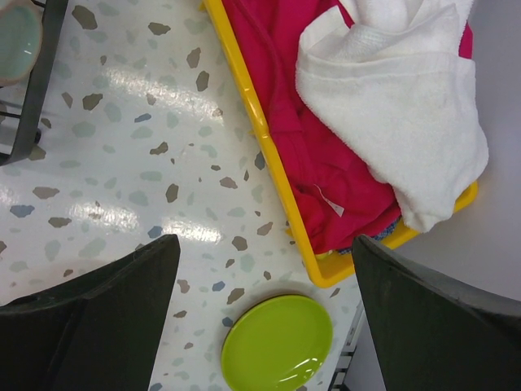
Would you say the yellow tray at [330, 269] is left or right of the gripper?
right
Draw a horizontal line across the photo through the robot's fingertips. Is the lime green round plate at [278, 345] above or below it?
below
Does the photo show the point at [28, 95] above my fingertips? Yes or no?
yes
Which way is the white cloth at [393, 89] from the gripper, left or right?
right
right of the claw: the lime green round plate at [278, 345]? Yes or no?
yes
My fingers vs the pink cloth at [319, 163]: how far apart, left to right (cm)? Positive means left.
-5.3
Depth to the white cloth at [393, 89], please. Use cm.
28.1
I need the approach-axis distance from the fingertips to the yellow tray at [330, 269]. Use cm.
9.3
